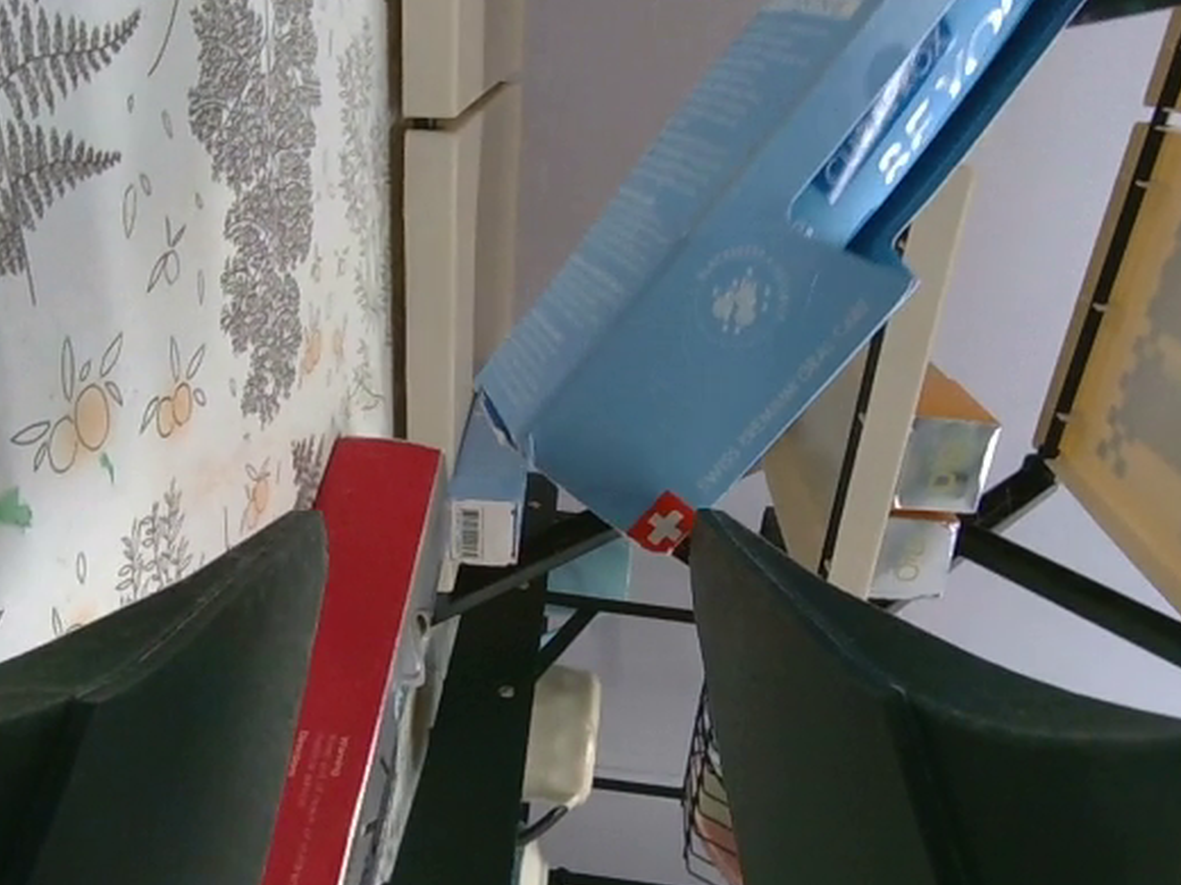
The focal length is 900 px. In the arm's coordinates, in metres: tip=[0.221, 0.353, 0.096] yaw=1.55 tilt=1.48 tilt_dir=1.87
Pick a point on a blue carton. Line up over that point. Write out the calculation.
Blue carton: pixel (741, 266)
Spot straight below the gripper: (53, 495)
Error right in the image ≈ 0.020 m
Error up in the image ≈ 0.039 m
Image right, in the arm's axes = (cos(yaw), sin(yaw)) = (cos(1.55), sin(1.55)) = (0.021, 1.000)
Image up, in the arm's axes = (-sin(yaw), cos(yaw)) = (-1.000, 0.021)
Move = error right × image right + error up × image up = 0.020 × (0.021, 1.000) + 0.039 × (-1.000, 0.021) = (-0.039, 0.021) m
Target = tip + move = (0.221, 0.353) + (-0.039, 0.021) = (0.182, 0.374) m
Length of the move = √((-0.039)² + 0.021²) = 0.044 m
Lined up before the move (within 0.02 m)? 0.044 ≥ 0.02, so no
